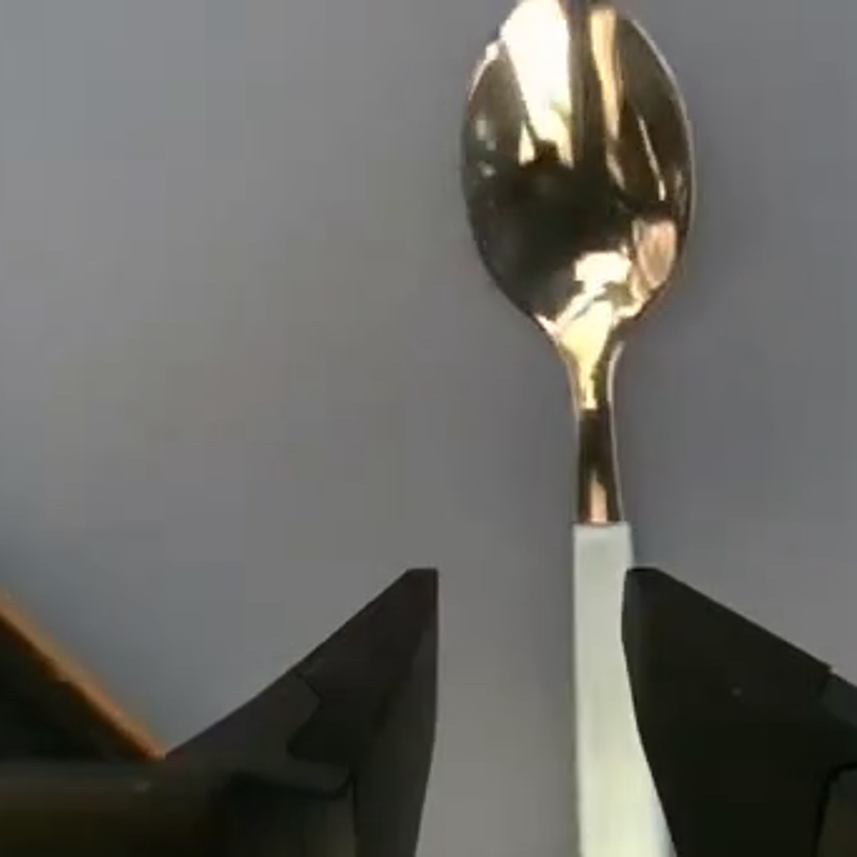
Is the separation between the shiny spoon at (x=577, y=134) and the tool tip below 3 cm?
No.
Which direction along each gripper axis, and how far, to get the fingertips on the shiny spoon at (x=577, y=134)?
0.5 cm right / 5.9 cm up / 1.2 cm forward.
